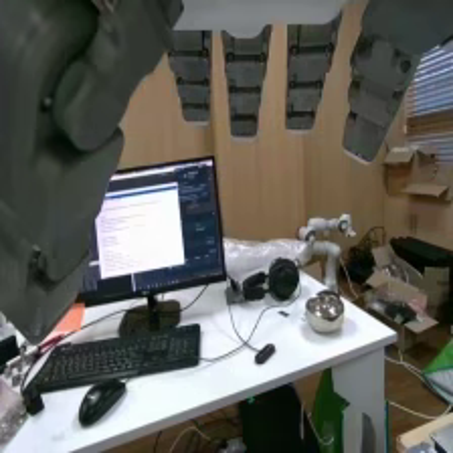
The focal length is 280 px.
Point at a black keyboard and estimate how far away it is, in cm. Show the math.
Position in the image: (69, 365)
Edge pixels: (41, 370), (198, 343)
Apparent size = √((198 − 41)² + (370 − 343)²) = 159 px
Physical size ≈ 43.8 cm
Depth = focal length × physical size ÷ apparent size = 280 × 43.8 ÷ 159 = 77.1 cm
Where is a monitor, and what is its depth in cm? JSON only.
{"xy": [158, 229], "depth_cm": 93.1}
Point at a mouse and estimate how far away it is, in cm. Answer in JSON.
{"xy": [102, 397], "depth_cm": 62.2}
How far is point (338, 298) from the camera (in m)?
0.838
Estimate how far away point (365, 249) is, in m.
2.939
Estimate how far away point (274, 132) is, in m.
2.622
